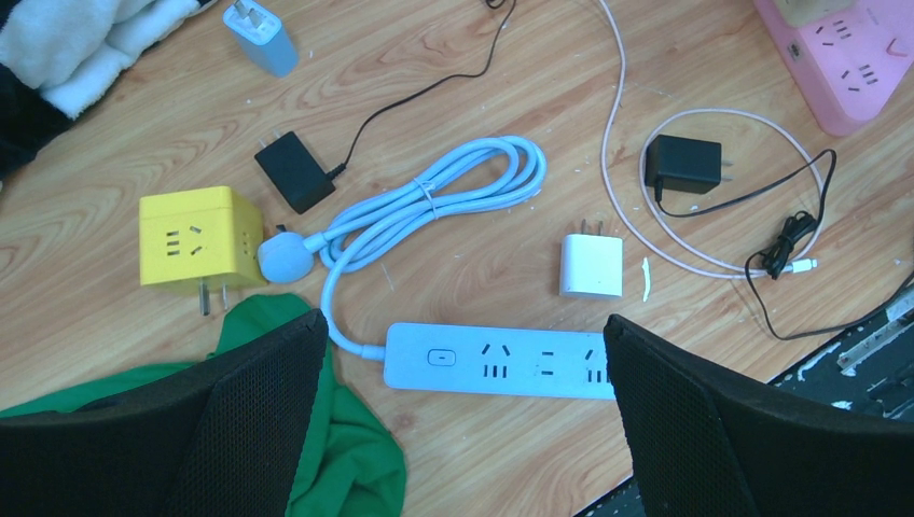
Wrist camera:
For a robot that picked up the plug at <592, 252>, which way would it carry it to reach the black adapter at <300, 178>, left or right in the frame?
Left.
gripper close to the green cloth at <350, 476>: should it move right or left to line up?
Left.
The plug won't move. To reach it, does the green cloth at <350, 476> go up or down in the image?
Up.
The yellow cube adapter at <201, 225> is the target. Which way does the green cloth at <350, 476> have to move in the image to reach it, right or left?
Left.
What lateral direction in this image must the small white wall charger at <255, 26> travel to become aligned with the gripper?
Right.
